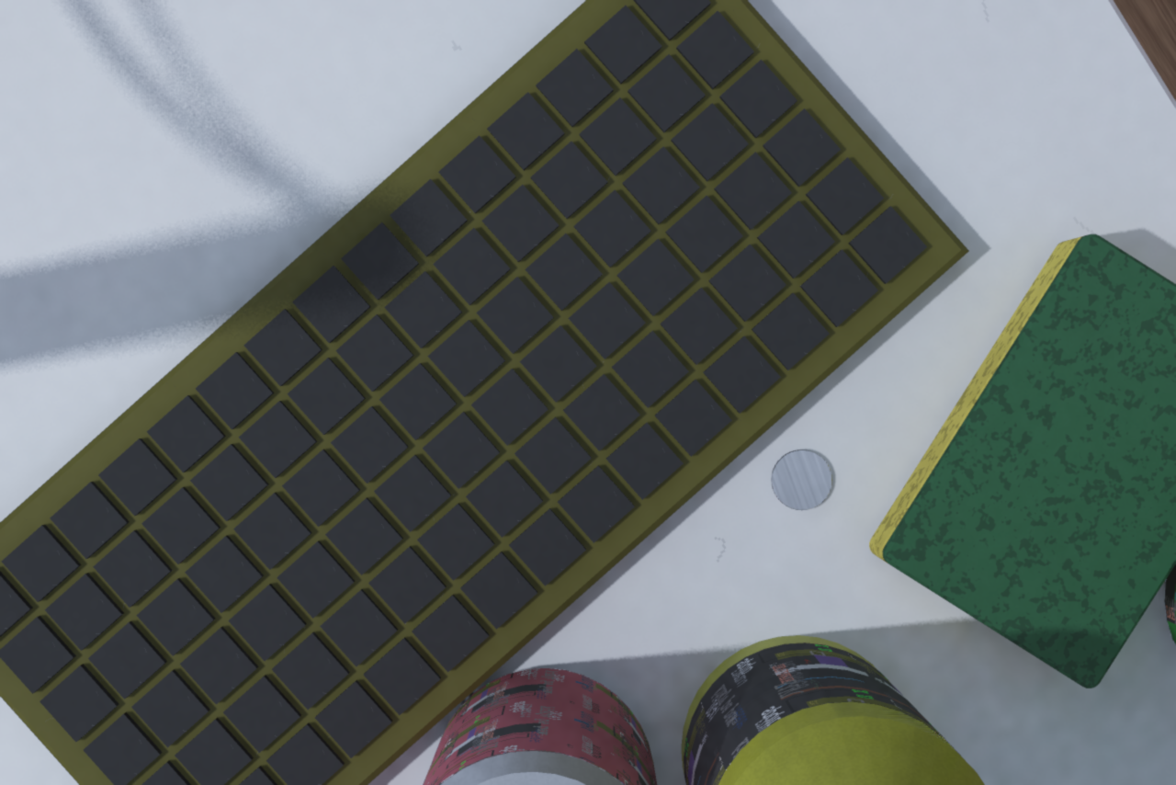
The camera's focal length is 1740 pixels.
1. What's the range from the camera to the coin near (801, 480)?
A) 2050 millimetres
B) 524 millimetres
C) 826 millimetres
D) 1301 millimetres
B)
2. camera to the spot at (869, 731) distance pls
A) 724 millimetres
B) 400 millimetres
B)
3. is the keyboard near (457, 407) closer than 1100 millimetres to the camera
A) Yes
B) No
A)
